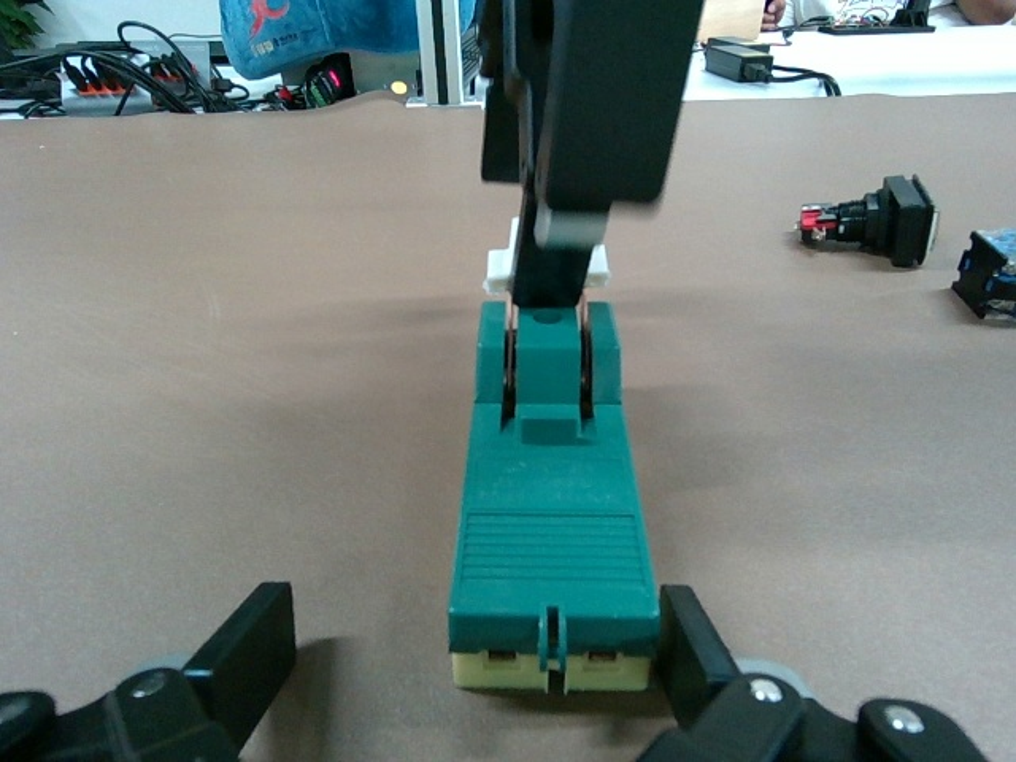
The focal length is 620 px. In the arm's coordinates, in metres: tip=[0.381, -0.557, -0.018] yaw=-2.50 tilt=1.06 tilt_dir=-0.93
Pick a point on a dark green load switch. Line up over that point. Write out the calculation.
Dark green load switch: pixel (551, 494)
Going straight down, the gripper lands at: (474, 620)
Gap right in the image ≈ 0.020 m
Gap up in the image ≈ 0.009 m
Image right, in the arm's axes = (cos(yaw), sin(yaw)) = (cos(-2.50), sin(-2.50)) = (-0.801, -0.598)
Image up, in the arm's axes = (-sin(yaw), cos(yaw)) = (0.598, -0.801)
Move = gap right × image right + gap up × image up = 0.020 × (-0.801, -0.598) + 0.009 × (0.598, -0.801) = (-0.011, -0.019) m
Target = tip + move = (0.381, -0.557) + (-0.011, -0.019) = (0.370, -0.576) m
Length of the move = √((-0.011)² + (-0.019)²) = 0.022 m
Already lined up (within 0.02 m)? 0.022 ≥ 0.02, so no
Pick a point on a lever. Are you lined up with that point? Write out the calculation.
Lever: pixel (500, 272)
Going straight down, the gripper lands at: (474, 620)
Gap right in the image ≈ 0.008 m
Gap up in the image ≈ 0.086 m
Image right, in the arm's axes = (cos(yaw), sin(yaw)) = (cos(-2.50), sin(-2.50)) = (-0.801, -0.598)
Image up, in the arm's axes = (-sin(yaw), cos(yaw)) = (0.598, -0.801)
Move = gap right × image right + gap up × image up = 0.008 × (-0.801, -0.598) + 0.086 × (0.598, -0.801) = (0.045, -0.074) m
Target = tip + move = (0.381, -0.557) + (0.045, -0.074) = (0.426, -0.631) m
Length of the move = √(0.045² + (-0.074)²) = 0.087 m
Lined up (within 0.02 m)? 0.087 ≥ 0.02, so no
